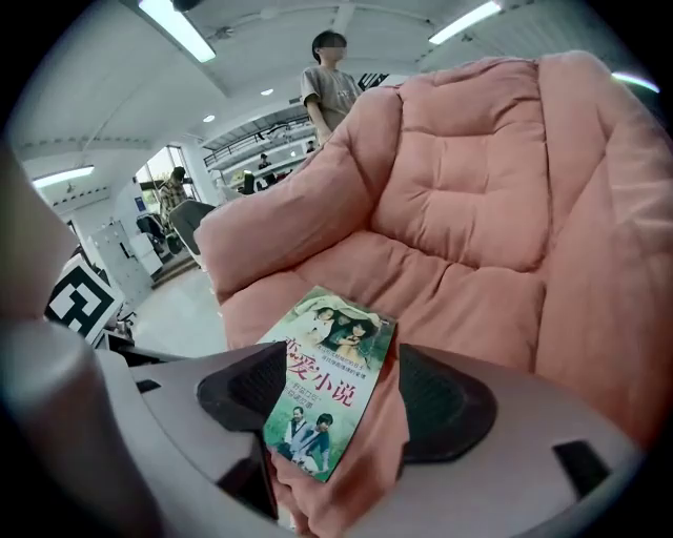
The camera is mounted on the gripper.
Q1. From this vantage point, how far off is the point at [224, 310] (cm)?
A1. 23.0cm

Q2. What's the as-the-crow-flies distance from the point at [237, 252] to the point at [405, 338] (cm)?
A2. 28.7cm

Q3. How far from the camera would you say the point at [332, 230] is (cm)?
A3. 31.0cm

Q4. I want to know how far the point at [215, 232] is from the camera. Report lengths in cm.
A4. 23.2cm

